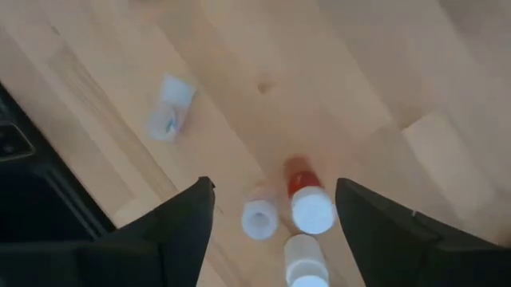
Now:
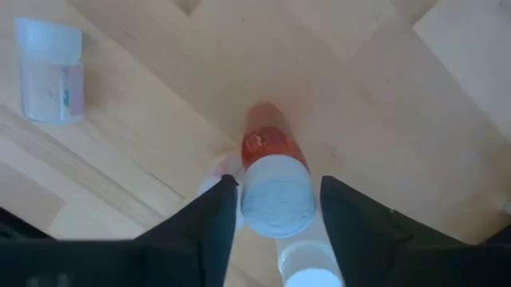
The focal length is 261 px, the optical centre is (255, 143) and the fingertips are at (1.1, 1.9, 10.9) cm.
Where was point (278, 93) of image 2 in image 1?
[308, 152]
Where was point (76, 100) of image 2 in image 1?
[174, 129]
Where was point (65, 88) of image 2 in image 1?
[171, 119]
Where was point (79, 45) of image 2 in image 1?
[190, 97]
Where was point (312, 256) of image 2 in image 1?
[310, 267]
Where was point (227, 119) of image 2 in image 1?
[269, 163]
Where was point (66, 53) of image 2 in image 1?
[182, 100]
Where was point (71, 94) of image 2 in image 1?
[173, 124]
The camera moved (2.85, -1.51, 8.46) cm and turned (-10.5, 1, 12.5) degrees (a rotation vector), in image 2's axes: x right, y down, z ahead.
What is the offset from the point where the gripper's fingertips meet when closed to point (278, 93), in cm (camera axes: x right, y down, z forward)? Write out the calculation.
Same point in image 1: (308, 152)
Lens distortion: small
With the camera's turn undone = (308, 152) rotated by (10.5, -1, -12.5) degrees = (299, 93)
Parallax in x = 299 - 278 = 21 px
Pixels from centre = 299 - 255 = 44 px
Depth = (focal length · move right - pixels from centre · move ahead) / parallax = (261 · 2.85 - 44 · 8.46) / 21 = (743.85 - 372.24) / 21 = 371.61 / 21 = 17.7 cm
Right of the camera = (x - centre x) · depth / focal length = (278 - 255) · 17.7 / 261 = 1.6 cm
Down from the camera = (y - centre y) · depth / focal length = (93 - 143) · 17.7 / 261 = -3.4 cm
From the fingertips = (right, down, depth) - fingertips = (1.6, -3.4, 17.7) - (1.1, 1.9, 10.9) = (0.5, -5.3, 6.8) cm
Between the fingers? no
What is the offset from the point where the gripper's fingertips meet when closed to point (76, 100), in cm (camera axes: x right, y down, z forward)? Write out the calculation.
Same point in image 1: (174, 129)
Lens distortion: small
With the camera's turn undone = (174, 129) rotated by (10.5, -1, -12.5) degrees = (161, 99)
Parallax in x = 161 - 76 = 85 px
Pixels from centre = 161 - 255 = -94 px
Depth = (focal length · move right - pixels from centre · move ahead) / parallax = (261 · 2.85 - (-94) · 8.46) / 85 = (743.85 - (-795.24)) / 85 = 1539.09 / 85 = 18.1 cm
Right of the camera ≈ -12.6 cm
Down from the camera ≈ -3.0 cm
From the fingertips = (right, down, depth) - fingertips = (-12.6, -3.0, 18.1) - (1.1, 1.9, 10.9) = (-13.7, -4.9, 7.2) cm
Between the fingers? no
